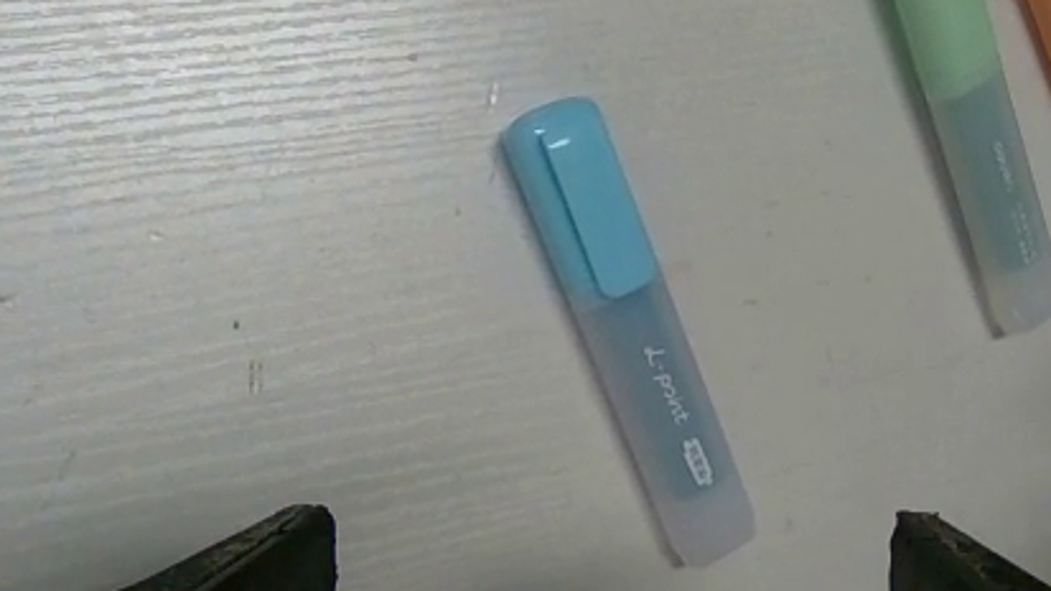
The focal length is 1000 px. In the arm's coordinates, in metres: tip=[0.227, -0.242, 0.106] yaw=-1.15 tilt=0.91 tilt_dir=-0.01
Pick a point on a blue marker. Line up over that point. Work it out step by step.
Blue marker: at (624, 324)
Spot straight below the gripper: (433, 461)
Offset right in the image ≈ 0.042 m
Offset up in the image ≈ 0.032 m
Image right, in the arm's axes = (cos(yaw), sin(yaw)) = (cos(-1.15), sin(-1.15)) = (0.408, -0.913)
Image up, in the arm's axes = (-sin(yaw), cos(yaw)) = (0.913, 0.408)
Move = offset right × image right + offset up × image up = 0.042 × (0.408, -0.913) + 0.032 × (0.913, 0.408) = (0.046, -0.025) m
Target = tip + move = (0.227, -0.242) + (0.046, -0.025) = (0.273, -0.267) m
Length of the move = √(0.046² + (-0.025)²) = 0.052 m
Lined up already (within 0.02 m)? 0.052 ≥ 0.02, so no
